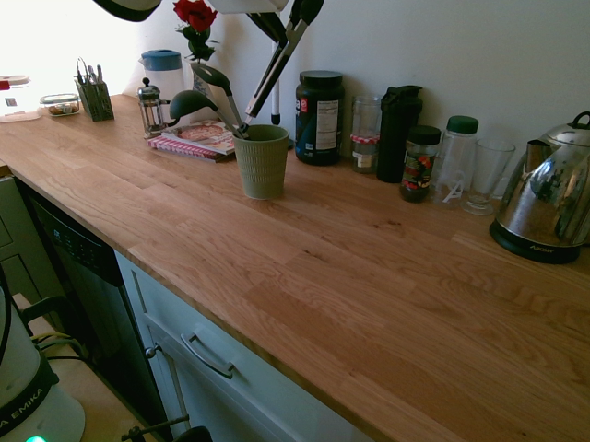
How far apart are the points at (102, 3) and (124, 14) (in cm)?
2.8
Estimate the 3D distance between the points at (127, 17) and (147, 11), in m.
0.030
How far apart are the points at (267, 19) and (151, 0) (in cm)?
21.5
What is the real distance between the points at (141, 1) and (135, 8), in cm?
1.7
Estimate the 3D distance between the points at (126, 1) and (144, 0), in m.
0.023
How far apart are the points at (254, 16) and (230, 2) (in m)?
0.046
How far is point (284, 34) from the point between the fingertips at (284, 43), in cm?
2.1
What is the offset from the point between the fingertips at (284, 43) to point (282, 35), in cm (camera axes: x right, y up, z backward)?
-0.3, 0.5, 2.2
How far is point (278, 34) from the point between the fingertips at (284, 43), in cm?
3.1
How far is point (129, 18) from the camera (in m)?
0.518
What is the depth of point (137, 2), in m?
0.495
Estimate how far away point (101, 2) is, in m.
0.489
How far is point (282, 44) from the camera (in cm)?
69.4
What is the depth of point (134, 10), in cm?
50.7
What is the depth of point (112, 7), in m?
0.496
